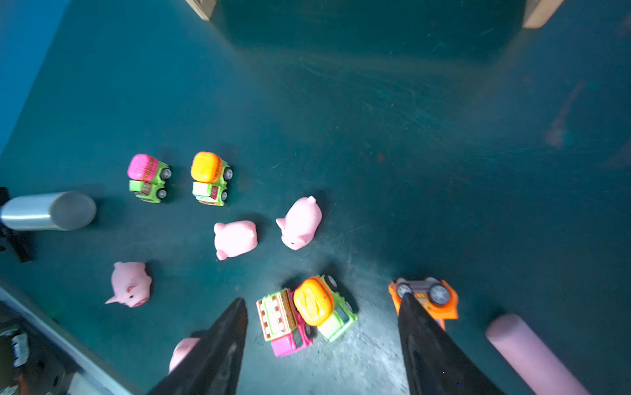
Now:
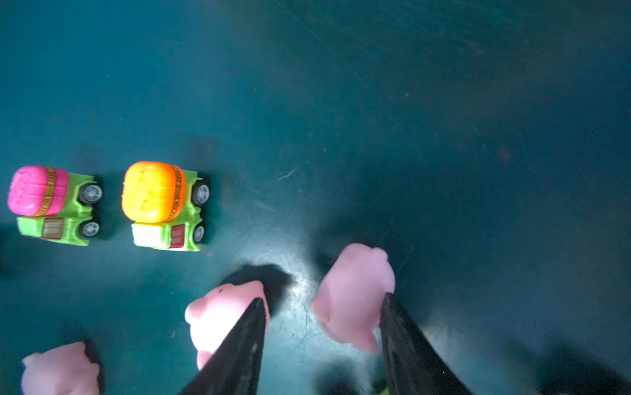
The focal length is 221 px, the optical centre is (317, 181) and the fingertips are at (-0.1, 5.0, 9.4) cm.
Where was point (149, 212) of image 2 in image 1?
[204, 175]
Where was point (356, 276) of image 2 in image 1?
[299, 208]
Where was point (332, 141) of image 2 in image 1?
[299, 149]
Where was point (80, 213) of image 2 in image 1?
[159, 183]
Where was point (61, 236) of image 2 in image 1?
[149, 193]
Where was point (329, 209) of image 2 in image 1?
[294, 184]
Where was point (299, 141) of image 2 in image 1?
[283, 149]
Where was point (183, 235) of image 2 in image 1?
[216, 193]
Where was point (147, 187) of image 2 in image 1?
[205, 163]
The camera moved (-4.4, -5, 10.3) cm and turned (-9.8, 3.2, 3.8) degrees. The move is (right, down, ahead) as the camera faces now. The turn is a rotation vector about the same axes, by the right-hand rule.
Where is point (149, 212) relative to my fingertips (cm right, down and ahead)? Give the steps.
In image 1: (204, 175)
Lens distortion: small
With the camera's turn undone = (204, 175) rotated by (9.8, -3.2, -3.8) degrees = (184, 144)
Shift in y = 144 − 212 = -68 px
Pixels from centre = 144 − 181 = -37 px
Depth = (focal length × move down − pixels from centre × move ahead) ÷ shift = (221 × (-5) − (-37) × 10.3) ÷ (-68) = (-1105 − (-381.1)) ÷ (-68) = -723.9 ÷ (-68) = 10.6 cm
Right of the camera = (x − centre x) × depth ÷ focal length = (149 − 317) × 10.6 ÷ 221 = -8.1 cm
Down from the camera = (y − centre y) × depth ÷ focal length = (212 − 181) × 10.6 ÷ 221 = 1.5 cm
From the fingertips = (right, down, depth) − fingertips = (-8.1, 1.5, 10.6) − (-0.1, 5.0, 9.4) = (-8.0, -3.5, 1.2) cm
Is that point where the fingertips would close? no
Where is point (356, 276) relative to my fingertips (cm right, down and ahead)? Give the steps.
In image 1: (299, 208)
Lens distortion: small
With the camera's turn undone = (299, 208) rotated by (9.8, -3.2, -3.8) degrees = (287, 172)
Shift in y = 172 − 276 = -104 px
Pixels from centre = 172 − 181 = -9 px
Depth = (focal length × move down − pixels from centre × move ahead) ÷ shift = (221 × (-5) − (-9) × 10.3) ÷ (-104) = (-1105 − (-92.7)) ÷ (-104) = -1012.3 ÷ (-104) = 9.7 cm
Right of the camera ≈ 1.7 cm
Down from the camera ≈ 3.9 cm
From the fingertips = (right, down, depth) − fingertips = (1.7, 3.9, 9.7) − (-0.1, 5.0, 9.4) = (1.8, -1.1, 0.3) cm
Is that point where the fingertips would close? maybe
